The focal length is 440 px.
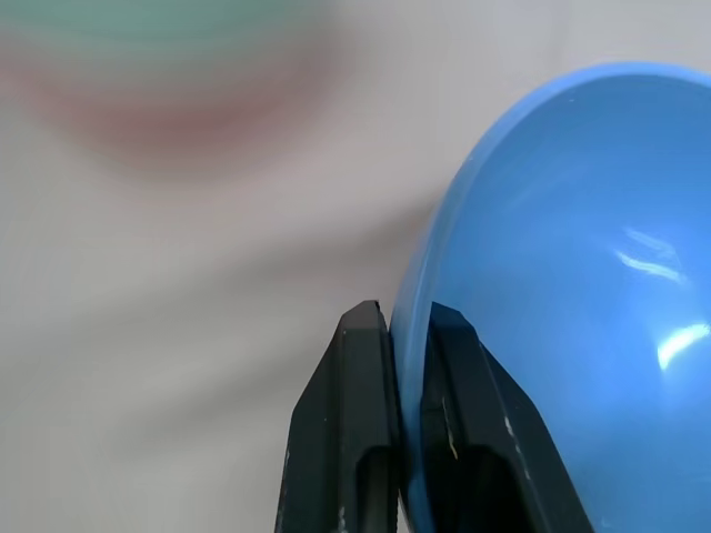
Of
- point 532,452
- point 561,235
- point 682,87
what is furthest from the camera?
point 561,235

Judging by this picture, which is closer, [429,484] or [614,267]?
[429,484]

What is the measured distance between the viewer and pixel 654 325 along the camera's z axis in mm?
141

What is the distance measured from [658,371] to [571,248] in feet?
0.169

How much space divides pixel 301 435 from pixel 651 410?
0.130 metres

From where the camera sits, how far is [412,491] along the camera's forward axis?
0.063 meters

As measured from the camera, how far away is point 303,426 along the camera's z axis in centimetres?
6.2

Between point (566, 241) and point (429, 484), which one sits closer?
point (429, 484)

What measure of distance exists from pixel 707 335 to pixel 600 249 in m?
0.046

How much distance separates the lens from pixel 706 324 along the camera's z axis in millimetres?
139

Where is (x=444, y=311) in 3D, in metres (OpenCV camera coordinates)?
(0.017, 0.008, 0.076)

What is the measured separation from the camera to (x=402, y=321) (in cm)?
7.2

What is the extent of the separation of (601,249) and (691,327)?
41mm

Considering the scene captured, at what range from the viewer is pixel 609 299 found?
0.138 meters

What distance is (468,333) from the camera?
0.072 meters

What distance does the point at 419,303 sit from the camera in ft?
0.225

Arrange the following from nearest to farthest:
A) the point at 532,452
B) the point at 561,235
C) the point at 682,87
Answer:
1. the point at 532,452
2. the point at 682,87
3. the point at 561,235

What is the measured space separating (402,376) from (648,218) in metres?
0.114

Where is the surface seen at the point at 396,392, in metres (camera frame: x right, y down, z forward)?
(0.007, 0.019, 0.067)

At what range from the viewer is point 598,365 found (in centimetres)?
13.6

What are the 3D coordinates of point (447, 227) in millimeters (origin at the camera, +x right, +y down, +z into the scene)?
(16, -6, 71)

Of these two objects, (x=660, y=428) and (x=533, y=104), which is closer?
(x=533, y=104)
